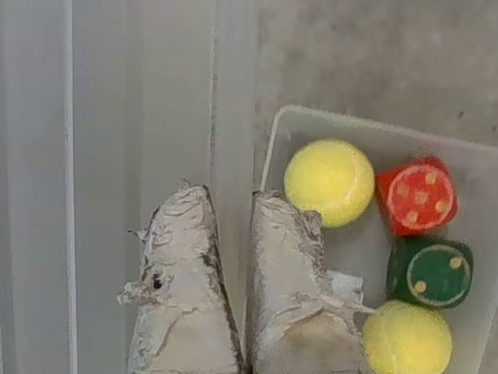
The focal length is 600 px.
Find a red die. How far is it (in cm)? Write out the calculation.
Position in the image: (417, 190)
Opposite edges: (382, 209), (452, 185)
Apparent span = √((452 - 382)² + (209 - 185)²) = 74 px
Actual span ≈ 5.2 cm
Distance from the camera = focal length × actual span / apparent span = 600 × 5.2 / 74 = 42.2 cm
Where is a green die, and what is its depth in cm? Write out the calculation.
Position in the image: (429, 273)
Opposite edges: (422, 305), (437, 237)
Apparent span = √((437 - 422)² + (305 - 237)²) = 70 px
Actual span ≈ 5.1 cm
Distance from the camera = focal length × actual span / apparent span = 600 × 5.1 / 70 = 43.7 cm
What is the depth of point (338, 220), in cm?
44.1
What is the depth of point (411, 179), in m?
0.432
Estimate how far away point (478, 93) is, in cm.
47.3
